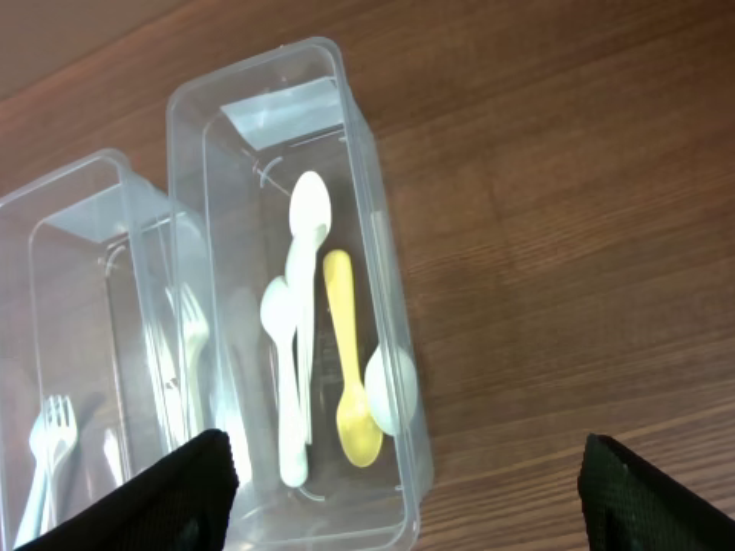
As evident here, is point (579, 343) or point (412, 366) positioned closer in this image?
point (579, 343)

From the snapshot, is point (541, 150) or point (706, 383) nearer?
point (706, 383)

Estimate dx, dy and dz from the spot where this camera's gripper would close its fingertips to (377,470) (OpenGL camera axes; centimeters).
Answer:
(0.0, -10.5, -26.2)

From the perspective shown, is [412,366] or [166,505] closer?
[166,505]

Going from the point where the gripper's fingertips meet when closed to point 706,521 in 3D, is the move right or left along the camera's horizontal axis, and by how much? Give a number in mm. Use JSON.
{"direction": "right", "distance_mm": 35}

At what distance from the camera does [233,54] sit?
490mm

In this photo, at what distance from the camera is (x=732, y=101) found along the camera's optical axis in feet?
1.08

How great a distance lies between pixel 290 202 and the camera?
43.0cm

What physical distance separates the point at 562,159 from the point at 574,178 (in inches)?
0.69

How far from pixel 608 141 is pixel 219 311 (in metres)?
0.31

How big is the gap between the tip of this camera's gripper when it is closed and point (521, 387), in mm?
265

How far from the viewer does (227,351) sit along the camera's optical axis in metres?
0.38

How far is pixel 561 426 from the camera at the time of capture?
0.32 meters

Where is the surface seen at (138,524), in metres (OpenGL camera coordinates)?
(-0.029, -0.032, -0.066)

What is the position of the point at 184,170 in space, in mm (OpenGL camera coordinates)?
(-129, 75, -364)

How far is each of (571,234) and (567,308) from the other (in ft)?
0.18

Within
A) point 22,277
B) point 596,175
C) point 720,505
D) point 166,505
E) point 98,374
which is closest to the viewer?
point 166,505

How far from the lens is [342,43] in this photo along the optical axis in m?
0.45

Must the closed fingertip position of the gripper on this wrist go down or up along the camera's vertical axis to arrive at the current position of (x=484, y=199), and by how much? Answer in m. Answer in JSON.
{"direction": "up", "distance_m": 0.093}

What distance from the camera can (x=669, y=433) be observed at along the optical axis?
30.0cm

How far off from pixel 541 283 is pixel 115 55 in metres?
0.50

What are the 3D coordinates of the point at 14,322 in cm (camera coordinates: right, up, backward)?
(-25.5, -3.4, -37.8)

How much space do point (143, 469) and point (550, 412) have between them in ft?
1.07

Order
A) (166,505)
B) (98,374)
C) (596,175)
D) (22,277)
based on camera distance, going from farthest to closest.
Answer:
1. (98,374)
2. (22,277)
3. (596,175)
4. (166,505)

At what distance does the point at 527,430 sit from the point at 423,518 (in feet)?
0.31

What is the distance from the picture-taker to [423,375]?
0.36m

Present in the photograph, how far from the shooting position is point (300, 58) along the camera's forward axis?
1.117ft
